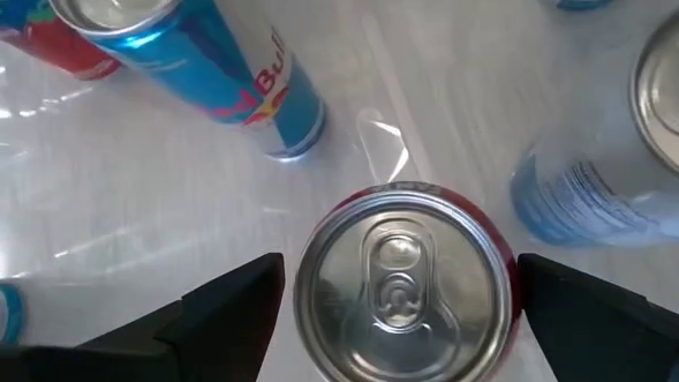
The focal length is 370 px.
Question: Cutting a strip off one side of this photo to lose the pale blue can at pixel (646, 133) but keep the tilted-looking blue can at pixel (220, 59), which side should I cut, left or right?
Answer: right

Question: When a scanner sweeps this picture from top to bottom, does it reach the tilted-looking blue can at pixel (220, 59) later than the pale blue can at pixel (646, 133)?
Answer: no

Question: When shrinking the frame from the right edge only, which survives the crop longest, the pale blue can at pixel (646, 133) or the tilted-looking blue can at pixel (220, 59)?
Answer: the tilted-looking blue can

Question: Would a line sliding down from the top of the photo reach the tilted-looking blue can at pixel (220, 59) before the red can at pixel (404, 298)?
Answer: yes

